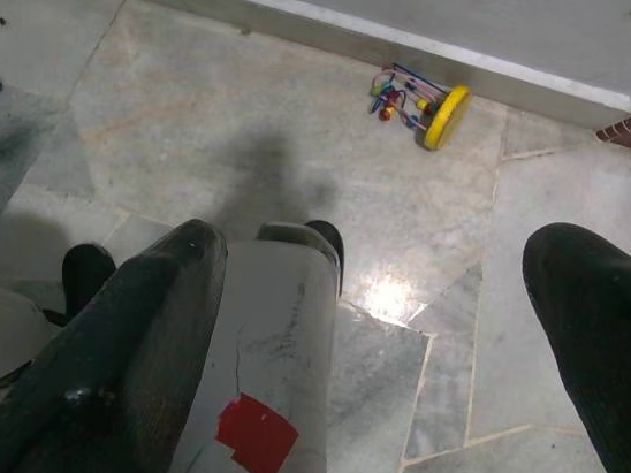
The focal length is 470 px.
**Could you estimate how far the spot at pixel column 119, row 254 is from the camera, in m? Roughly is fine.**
about 0.64 meters

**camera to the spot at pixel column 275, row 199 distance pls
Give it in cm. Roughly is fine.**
about 63 centimeters

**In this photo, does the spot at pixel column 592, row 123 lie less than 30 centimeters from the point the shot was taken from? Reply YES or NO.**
NO

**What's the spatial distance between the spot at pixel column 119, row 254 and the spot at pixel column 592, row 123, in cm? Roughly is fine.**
about 66 centimeters

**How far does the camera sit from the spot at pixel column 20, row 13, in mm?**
about 656 millimeters

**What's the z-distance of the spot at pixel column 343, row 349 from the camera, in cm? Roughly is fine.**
about 63 centimeters

